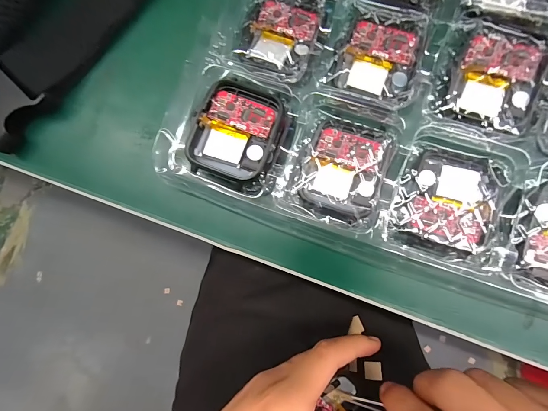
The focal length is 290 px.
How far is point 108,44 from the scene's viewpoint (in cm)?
16.5

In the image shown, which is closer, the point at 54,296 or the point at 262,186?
the point at 262,186

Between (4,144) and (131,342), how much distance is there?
3.169 feet

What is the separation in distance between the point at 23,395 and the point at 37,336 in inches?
6.50

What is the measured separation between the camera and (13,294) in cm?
82.1

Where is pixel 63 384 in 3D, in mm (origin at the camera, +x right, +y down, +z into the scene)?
(-604, 514, 830)

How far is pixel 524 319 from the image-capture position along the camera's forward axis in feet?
0.421

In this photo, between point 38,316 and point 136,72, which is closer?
point 136,72

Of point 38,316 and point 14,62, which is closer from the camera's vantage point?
point 14,62

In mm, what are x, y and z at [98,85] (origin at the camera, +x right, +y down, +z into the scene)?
(-101, -69, 167)

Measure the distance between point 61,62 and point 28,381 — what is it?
113.5 centimetres

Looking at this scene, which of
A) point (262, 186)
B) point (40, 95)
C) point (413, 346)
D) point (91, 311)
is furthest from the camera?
point (91, 311)

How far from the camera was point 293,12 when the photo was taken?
5.76 inches

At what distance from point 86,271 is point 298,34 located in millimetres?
1130

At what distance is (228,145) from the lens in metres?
0.135

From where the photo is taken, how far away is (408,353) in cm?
26.5

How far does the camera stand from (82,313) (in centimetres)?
100.8

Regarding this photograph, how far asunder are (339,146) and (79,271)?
44.30 inches

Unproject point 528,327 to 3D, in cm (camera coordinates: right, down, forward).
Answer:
(11.3, 5.4, 12.8)

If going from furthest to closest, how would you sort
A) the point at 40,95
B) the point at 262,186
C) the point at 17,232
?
1. the point at 17,232
2. the point at 40,95
3. the point at 262,186

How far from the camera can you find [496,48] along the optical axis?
0.131 m

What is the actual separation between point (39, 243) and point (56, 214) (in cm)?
9.8

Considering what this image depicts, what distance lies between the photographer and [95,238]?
3.327ft
